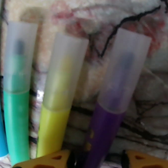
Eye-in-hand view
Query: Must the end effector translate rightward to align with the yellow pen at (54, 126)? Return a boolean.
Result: False
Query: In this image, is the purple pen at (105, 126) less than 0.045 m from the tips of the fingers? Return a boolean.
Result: True
